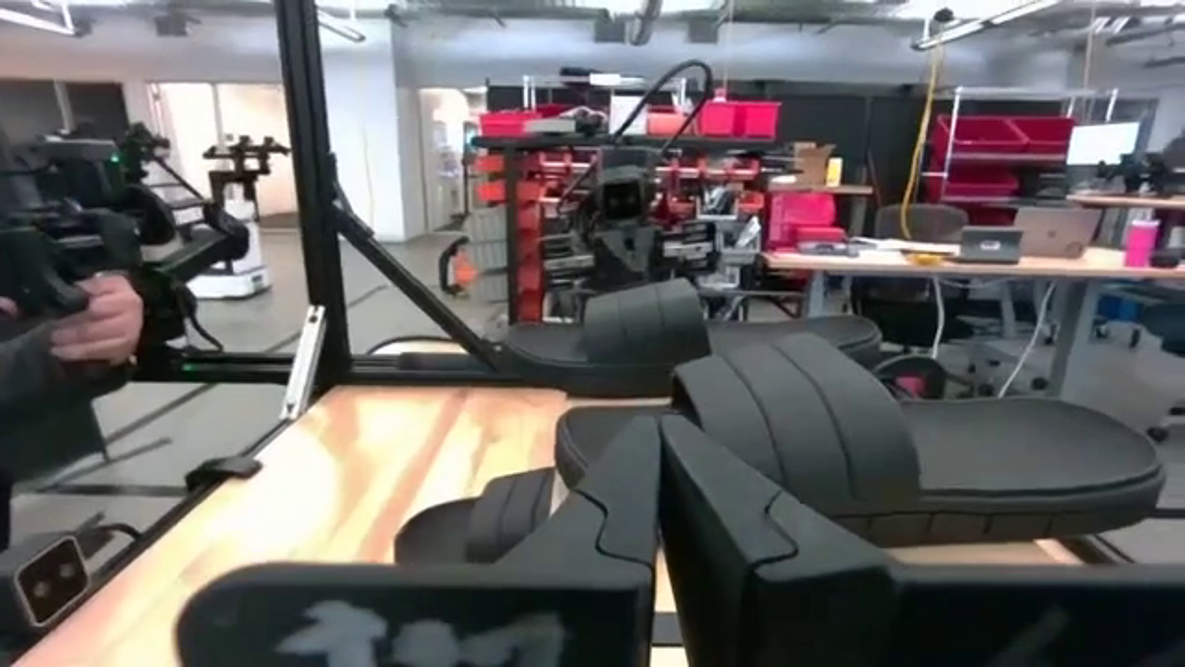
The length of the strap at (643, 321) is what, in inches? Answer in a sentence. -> Physically, the strap at (643, 321) is about 3.0 in in length.
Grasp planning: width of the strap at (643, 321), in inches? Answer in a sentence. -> The real width of the strap at (643, 321) is roughly 2.0 in.
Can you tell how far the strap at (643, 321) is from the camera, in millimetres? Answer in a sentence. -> The camera sees the strap at (643, 321) at a depth of 376 mm.
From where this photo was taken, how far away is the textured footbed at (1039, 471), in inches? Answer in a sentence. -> Measured from the camera, the textured footbed at (1039, 471) is 9.1 in away.
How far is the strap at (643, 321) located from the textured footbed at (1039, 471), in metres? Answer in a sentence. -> distance from the strap at (643, 321) to the textured footbed at (1039, 471) is roughly 0.213 m
